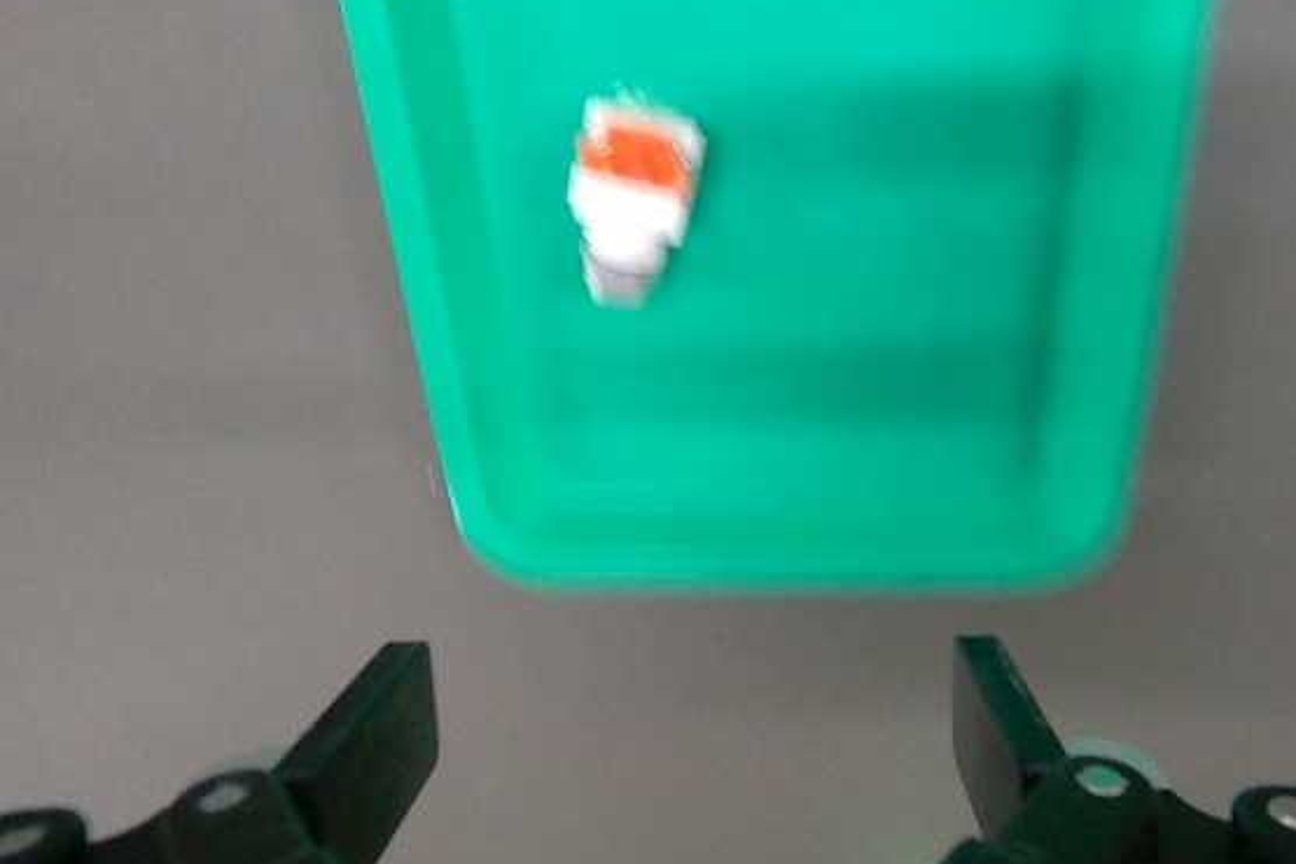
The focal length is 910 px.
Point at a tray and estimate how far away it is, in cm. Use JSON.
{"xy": [935, 255], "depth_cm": 33.5}
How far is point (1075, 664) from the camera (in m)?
0.420
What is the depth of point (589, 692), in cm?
44.1
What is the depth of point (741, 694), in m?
0.438
